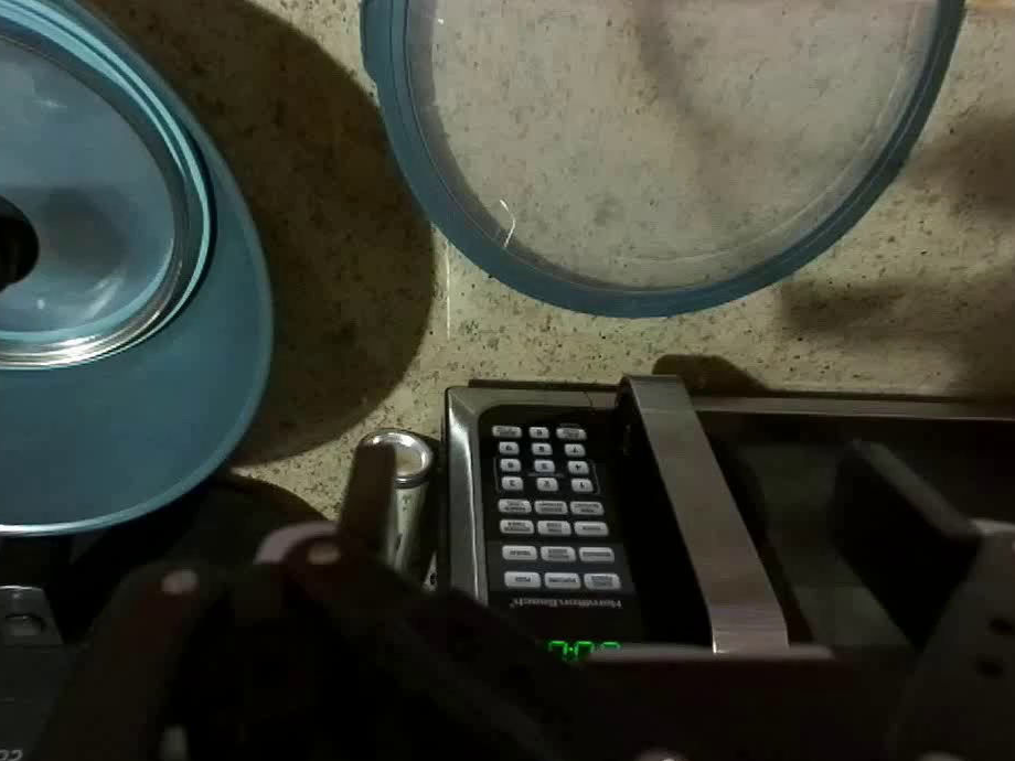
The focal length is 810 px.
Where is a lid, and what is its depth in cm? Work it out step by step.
Position in the image: (648, 145)
Edge pixels: (397, 158), (903, 158)
Span in the image = 903 − 397 = 506 px
Real span ≈ 27.7 cm
Distance = focal length × real span ÷ span in the image = 810 × 27.7 ÷ 506 = 44.3 cm
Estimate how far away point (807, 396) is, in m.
0.563
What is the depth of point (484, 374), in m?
0.540
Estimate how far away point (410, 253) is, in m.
0.486
